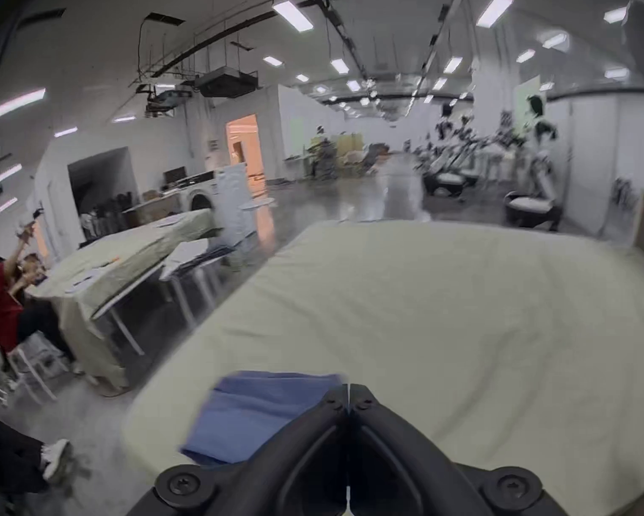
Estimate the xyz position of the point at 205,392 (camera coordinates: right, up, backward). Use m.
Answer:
(-0.216, -0.232, -0.357)

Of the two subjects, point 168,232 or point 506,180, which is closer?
point 168,232

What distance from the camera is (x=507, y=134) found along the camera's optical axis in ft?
5.68

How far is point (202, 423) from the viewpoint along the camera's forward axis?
27.9 cm

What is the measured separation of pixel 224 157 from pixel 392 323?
8.36 metres

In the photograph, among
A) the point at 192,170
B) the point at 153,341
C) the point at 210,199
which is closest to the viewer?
the point at 153,341

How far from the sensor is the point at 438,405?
10.82 inches

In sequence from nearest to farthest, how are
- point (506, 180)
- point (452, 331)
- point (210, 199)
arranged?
point (452, 331) < point (210, 199) < point (506, 180)

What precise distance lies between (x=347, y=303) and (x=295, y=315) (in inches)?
4.87

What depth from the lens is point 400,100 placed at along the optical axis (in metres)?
6.71

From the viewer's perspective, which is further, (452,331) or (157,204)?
(157,204)

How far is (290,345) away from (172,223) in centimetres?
139.7

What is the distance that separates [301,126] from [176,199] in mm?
6313

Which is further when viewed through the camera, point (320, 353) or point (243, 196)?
point (243, 196)

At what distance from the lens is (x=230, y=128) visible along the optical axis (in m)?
7.00

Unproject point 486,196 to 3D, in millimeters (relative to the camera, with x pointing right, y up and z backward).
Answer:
(2858, 1172, -3500)

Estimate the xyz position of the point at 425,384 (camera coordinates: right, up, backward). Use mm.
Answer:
(160, -196, -315)

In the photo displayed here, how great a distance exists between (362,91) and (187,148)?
596.8 cm

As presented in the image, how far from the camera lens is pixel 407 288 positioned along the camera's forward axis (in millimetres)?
572

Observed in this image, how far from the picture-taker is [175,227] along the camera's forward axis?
4.332ft

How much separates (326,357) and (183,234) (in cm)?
136.3

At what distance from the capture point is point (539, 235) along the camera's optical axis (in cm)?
79.1

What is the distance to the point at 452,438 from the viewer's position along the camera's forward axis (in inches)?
8.78
